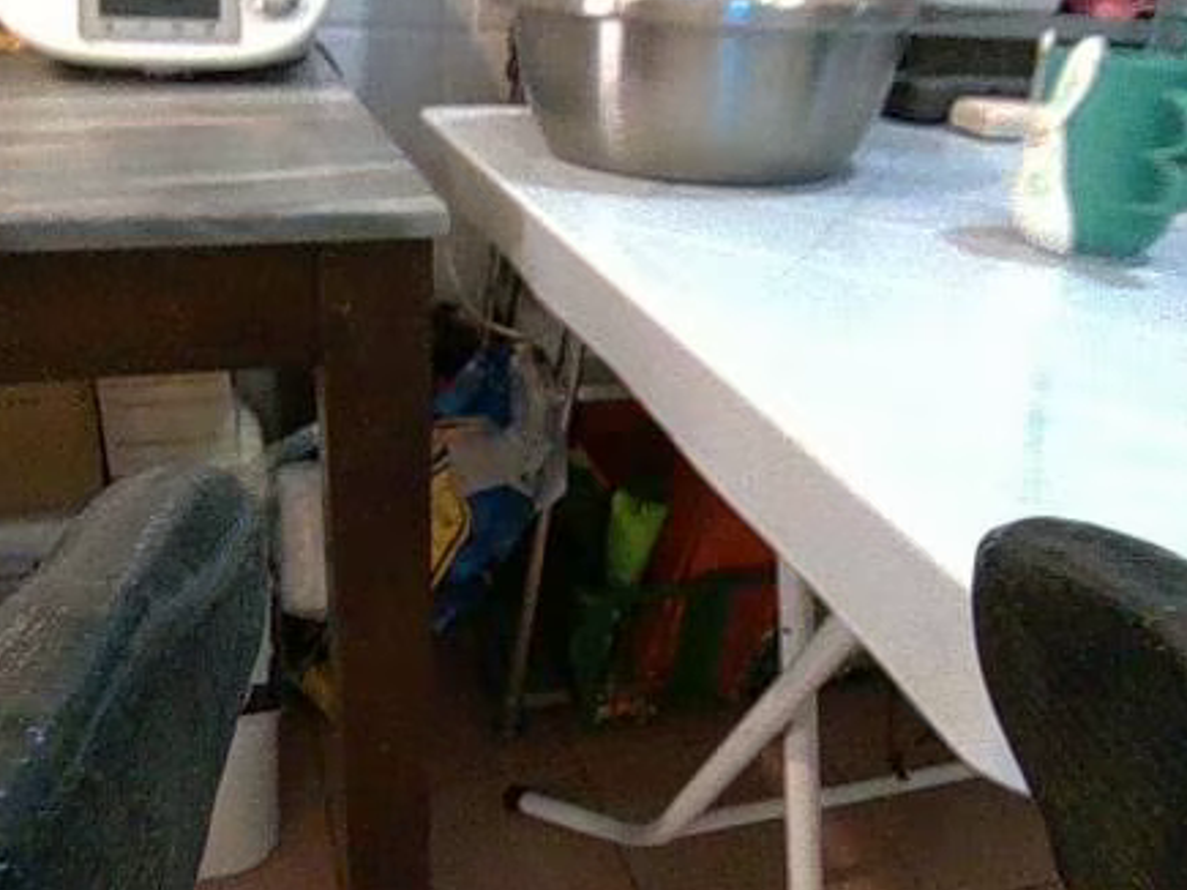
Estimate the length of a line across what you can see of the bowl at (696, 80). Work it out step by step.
Physical size ≈ 22.1 cm
Opposite edges: (522, 68), (884, 93)
Size in pixels = √((884 − 522)² + (93 − 68)²) = 363 px
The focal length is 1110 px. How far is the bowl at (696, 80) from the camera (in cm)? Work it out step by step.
Distance from the camera = focal length × physical size ÷ size in pixels = 1110 × 22.1 ÷ 363 = 67.6 cm
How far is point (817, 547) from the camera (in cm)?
32.6
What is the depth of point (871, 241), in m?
0.56
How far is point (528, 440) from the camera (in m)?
0.98
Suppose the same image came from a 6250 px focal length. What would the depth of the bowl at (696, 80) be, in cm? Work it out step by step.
Distance from the camera = focal length × physical size ÷ size in pixels = 6250 × 22.1 ÷ 363 = 380.5 cm
